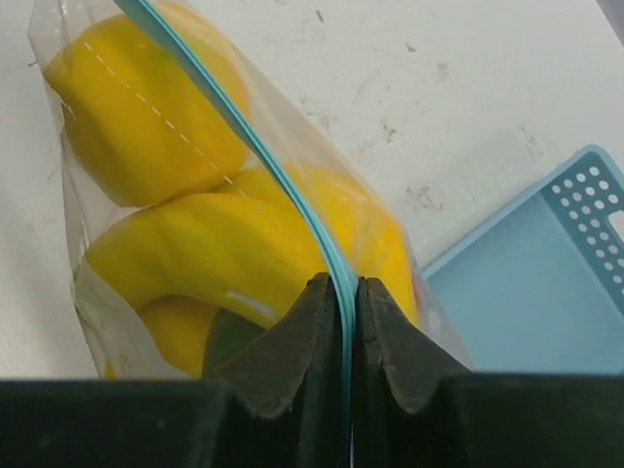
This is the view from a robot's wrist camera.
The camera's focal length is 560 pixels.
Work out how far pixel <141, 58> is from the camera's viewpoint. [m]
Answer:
0.170 m
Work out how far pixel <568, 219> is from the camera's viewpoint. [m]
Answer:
0.512 m
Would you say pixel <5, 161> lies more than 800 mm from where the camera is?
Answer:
no
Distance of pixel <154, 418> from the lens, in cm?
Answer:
3.3 cm
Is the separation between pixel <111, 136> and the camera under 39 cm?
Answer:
yes
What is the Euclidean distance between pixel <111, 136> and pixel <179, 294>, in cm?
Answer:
5.3 cm
